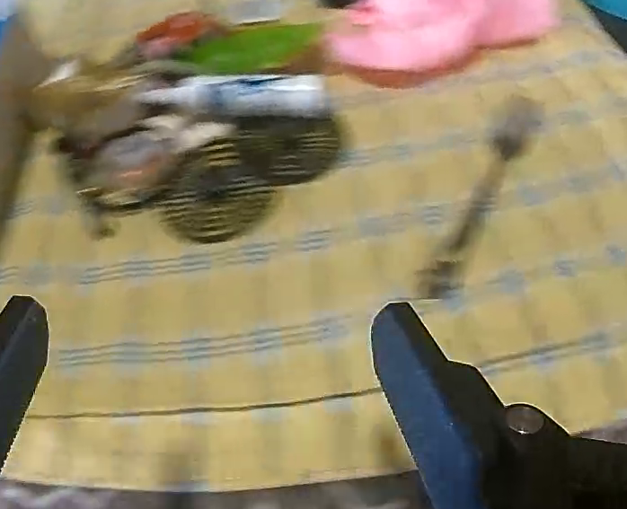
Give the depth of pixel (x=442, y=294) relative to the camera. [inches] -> 9.6 inches
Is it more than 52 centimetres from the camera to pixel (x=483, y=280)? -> no
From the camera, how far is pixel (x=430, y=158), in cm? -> 29.1 centimetres
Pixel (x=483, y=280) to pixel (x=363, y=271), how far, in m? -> 0.056 metres
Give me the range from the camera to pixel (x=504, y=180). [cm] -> 27.8 centimetres
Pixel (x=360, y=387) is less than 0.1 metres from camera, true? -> no
